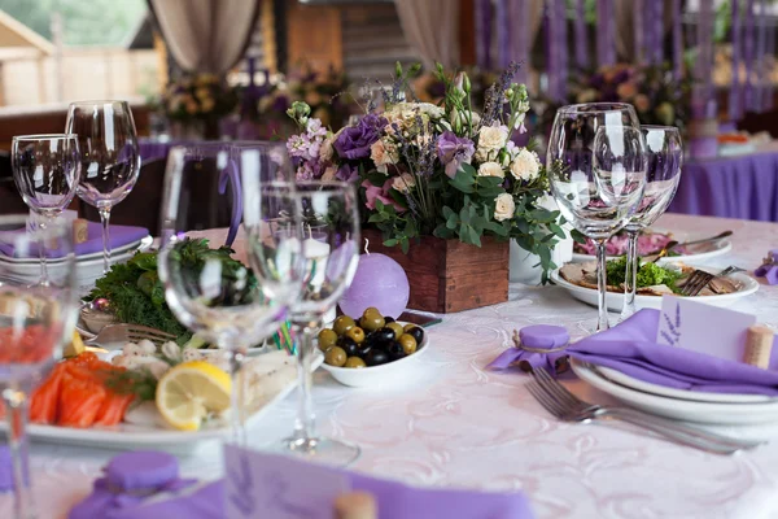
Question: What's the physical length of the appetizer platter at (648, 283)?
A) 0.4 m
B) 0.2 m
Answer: B

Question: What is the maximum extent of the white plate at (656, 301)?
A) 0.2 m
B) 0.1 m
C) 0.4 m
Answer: A

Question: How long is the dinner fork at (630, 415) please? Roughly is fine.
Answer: 0.2 m.

